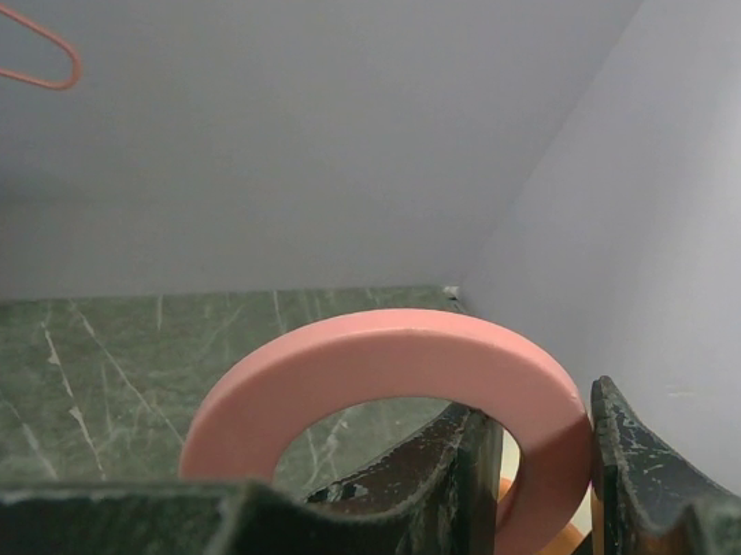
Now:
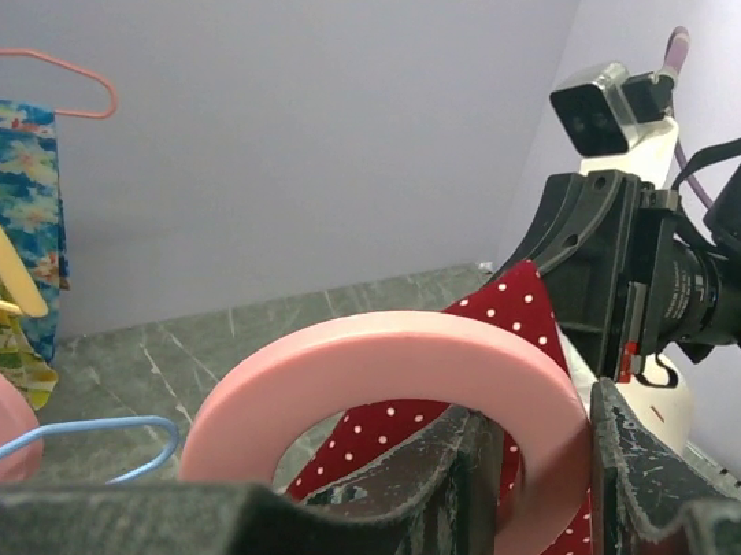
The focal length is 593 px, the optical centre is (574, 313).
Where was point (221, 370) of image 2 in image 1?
[137, 369]
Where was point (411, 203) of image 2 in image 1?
[388, 216]
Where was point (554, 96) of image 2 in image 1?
moved
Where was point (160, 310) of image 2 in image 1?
[76, 286]
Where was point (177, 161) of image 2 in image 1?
[135, 130]
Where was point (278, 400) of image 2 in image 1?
moved
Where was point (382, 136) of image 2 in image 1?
[374, 144]
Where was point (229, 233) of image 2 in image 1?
[178, 216]
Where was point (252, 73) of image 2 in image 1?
[246, 53]
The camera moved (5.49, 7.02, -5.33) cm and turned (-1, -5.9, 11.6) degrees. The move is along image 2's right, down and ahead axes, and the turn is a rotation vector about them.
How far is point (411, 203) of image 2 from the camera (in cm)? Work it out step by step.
Same point in image 1: (388, 216)
Lens distortion: small
Without the rotation = (388, 216) rotated by (1, 5.9, -11.6) degrees = (436, 241)
Parallax in y = 241 - 203 = 38 px
Pixels from centre = 241 - 313 = -72 px
Depth = (focal length * move down - pixels from centre * move ahead) / parallax = (593 * 7.02 - (-72) * (-5.33)) / 38 = (4162.86 - 383.76) / 38 = 3779.1 / 38 = 99.5 cm
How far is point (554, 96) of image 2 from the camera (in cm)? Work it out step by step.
Same point in image 1: it moved, so can't triangulate
Depth: about 30.6 cm
